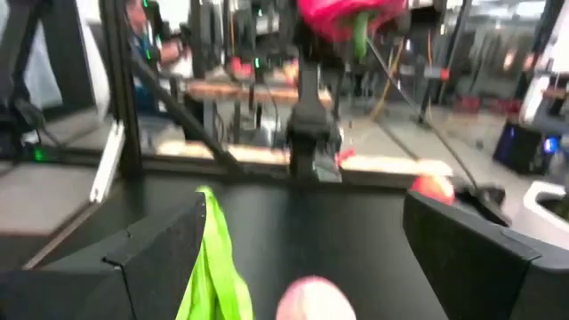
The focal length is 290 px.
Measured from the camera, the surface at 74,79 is 3.2 m away.
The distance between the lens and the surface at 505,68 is 3.8 m.
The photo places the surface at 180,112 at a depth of 0.6 m.
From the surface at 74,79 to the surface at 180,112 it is 3.5 m.
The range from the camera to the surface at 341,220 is 0.5 m.
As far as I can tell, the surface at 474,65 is 3.9 m from the camera.
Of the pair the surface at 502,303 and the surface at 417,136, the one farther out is the surface at 417,136.
